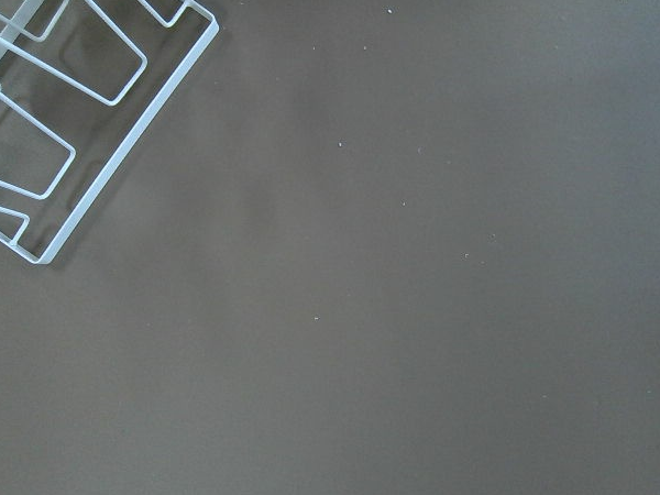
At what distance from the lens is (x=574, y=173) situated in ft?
1.26

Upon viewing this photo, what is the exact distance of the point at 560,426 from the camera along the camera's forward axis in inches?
14.35

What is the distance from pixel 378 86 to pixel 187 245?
0.18 m

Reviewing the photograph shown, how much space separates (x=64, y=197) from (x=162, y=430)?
183 millimetres

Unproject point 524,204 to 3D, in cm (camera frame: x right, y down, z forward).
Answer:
(14.4, -3.2, 38.0)

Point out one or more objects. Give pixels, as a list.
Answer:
- wire rack (54,120)

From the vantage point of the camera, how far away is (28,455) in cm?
36.4

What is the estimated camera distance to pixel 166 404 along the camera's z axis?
0.37m

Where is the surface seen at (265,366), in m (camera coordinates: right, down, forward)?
(-0.046, 0.086, 0.367)

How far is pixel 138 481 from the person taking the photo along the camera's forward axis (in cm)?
36.2

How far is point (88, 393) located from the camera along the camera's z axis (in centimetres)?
36.7

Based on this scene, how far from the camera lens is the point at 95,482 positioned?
1.188 ft

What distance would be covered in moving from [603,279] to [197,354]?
0.30m

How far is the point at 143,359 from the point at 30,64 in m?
0.23

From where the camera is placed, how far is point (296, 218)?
0.38 meters
